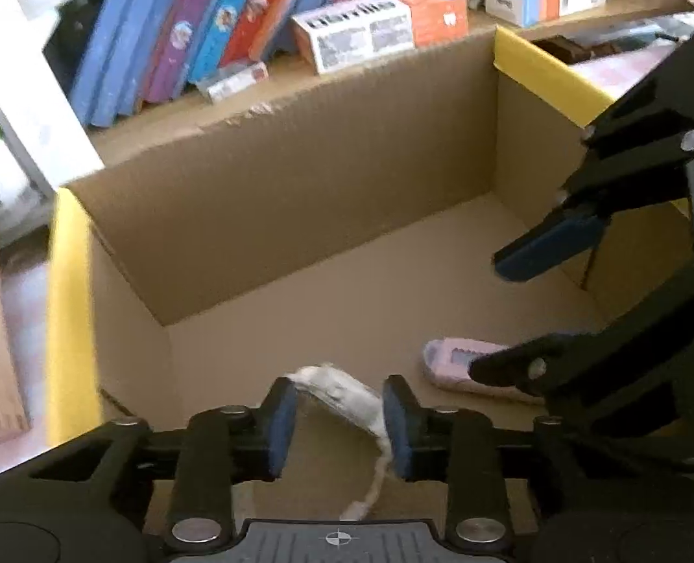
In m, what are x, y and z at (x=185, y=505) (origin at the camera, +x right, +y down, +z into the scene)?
(-0.024, 0.034, 0.065)

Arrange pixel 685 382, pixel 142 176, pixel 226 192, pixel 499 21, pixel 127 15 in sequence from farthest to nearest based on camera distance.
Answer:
pixel 499 21 → pixel 127 15 → pixel 226 192 → pixel 142 176 → pixel 685 382

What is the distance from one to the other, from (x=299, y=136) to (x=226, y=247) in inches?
2.91

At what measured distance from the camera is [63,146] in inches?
11.58

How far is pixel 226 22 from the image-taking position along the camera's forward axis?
356 millimetres

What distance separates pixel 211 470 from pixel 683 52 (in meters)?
0.17

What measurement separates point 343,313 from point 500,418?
10.5cm

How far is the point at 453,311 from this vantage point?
26.1cm

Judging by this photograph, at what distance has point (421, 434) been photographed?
10.5 cm

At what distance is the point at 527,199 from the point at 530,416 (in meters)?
0.13

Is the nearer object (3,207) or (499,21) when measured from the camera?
(3,207)

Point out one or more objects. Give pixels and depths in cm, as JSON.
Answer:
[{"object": "cardboard box", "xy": [275, 214], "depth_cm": 25.4}, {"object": "watch", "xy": [340, 392], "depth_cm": 19.1}]

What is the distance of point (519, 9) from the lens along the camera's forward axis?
0.38 metres

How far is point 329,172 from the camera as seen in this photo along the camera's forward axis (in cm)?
24.9

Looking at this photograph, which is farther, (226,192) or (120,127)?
(120,127)

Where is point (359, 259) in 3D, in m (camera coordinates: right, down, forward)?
(0.008, -0.013, 0.293)

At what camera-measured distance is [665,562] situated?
0.04 m

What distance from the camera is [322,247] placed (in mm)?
288
